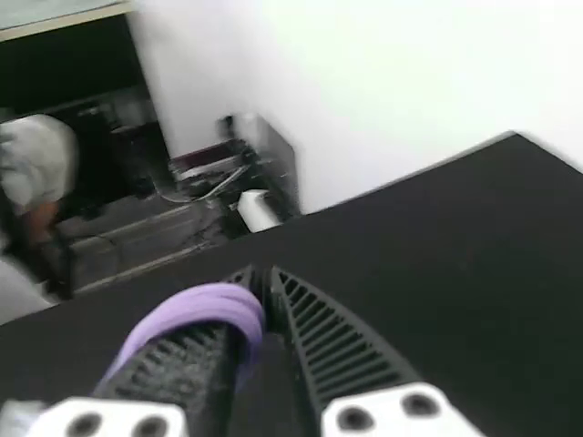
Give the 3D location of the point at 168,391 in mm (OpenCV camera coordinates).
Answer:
(-28, 37, 89)

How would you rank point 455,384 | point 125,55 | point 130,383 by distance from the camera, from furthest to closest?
point 125,55 > point 455,384 > point 130,383

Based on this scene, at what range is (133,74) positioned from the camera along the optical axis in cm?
135.3

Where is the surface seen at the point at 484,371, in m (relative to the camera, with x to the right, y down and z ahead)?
(0.111, 0.091, 0.246)

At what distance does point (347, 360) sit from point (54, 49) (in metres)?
1.43

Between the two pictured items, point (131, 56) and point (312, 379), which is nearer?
point (312, 379)

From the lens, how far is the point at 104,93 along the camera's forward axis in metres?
1.34

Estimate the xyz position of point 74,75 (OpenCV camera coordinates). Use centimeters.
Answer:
(-69.5, -44.6, 127.6)

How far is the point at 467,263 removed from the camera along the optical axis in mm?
302

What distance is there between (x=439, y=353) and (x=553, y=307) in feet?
0.28

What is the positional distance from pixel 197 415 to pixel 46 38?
4.659ft

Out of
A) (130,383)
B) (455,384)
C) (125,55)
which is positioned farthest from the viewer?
(125,55)

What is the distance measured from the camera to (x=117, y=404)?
0.262ft

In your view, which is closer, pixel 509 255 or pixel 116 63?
pixel 509 255

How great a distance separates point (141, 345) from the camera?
10.0 centimetres

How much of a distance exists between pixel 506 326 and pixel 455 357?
4.1cm

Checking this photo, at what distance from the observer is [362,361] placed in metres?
0.10

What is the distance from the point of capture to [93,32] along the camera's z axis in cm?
123.0

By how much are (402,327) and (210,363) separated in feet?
0.64

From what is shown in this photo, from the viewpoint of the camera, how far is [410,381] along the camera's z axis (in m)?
0.09

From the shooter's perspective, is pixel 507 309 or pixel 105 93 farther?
pixel 105 93

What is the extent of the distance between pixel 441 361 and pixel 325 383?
0.619 feet

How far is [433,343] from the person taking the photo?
0.854 ft
